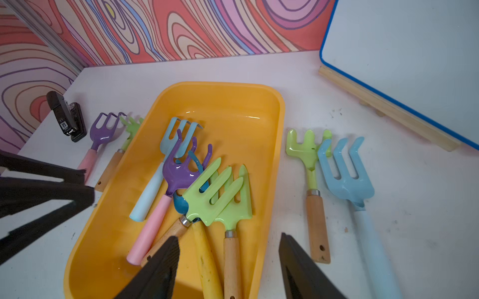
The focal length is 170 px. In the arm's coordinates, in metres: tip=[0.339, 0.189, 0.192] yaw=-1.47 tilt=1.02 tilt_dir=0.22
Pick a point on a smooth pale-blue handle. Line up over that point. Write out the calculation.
Smooth pale-blue handle: pixel (381, 274)
Where the gripper would land: (254, 253)
Error right in the picture ≈ 0.147 m
Error up in the picture ≈ -0.019 m
Picture right, in the arm's axes = (cos(yaw), sin(yaw)) = (cos(-1.47), sin(-1.47)) = (0.101, -0.995)
Picture up, in the arm's axes = (-sin(yaw), cos(yaw)) = (0.995, 0.101)
Move = error right × picture right + error up × picture up = 0.147 × (0.101, -0.995) + (-0.019) × (0.995, 0.101) = (-0.004, -0.148) m
Target = tip + move = (0.339, 0.189) + (-0.004, -0.148) = (0.335, 0.041) m
Length of the move = √((-0.004)² + (-0.148)²) = 0.148 m
Lined up to begin with (within 0.02 m)? 0.148 ≥ 0.02, so no
